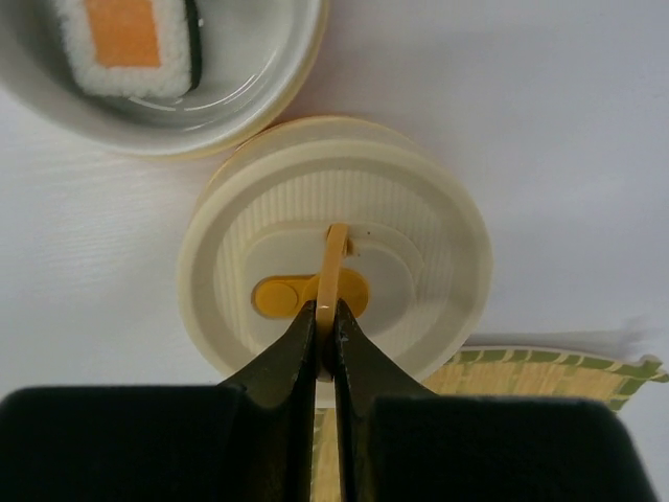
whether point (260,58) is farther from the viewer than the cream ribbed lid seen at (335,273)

Yes

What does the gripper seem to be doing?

It seems to be gripping the handle on a round container's lid, perhaps to lift it off or put it on.

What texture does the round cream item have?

It has fine parallel ridges across its surface.

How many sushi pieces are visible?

Just one.

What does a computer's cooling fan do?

It moves air over the hot parts to keep them from overheating.

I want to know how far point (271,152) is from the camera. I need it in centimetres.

12.5

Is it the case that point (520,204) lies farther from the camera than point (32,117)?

Yes

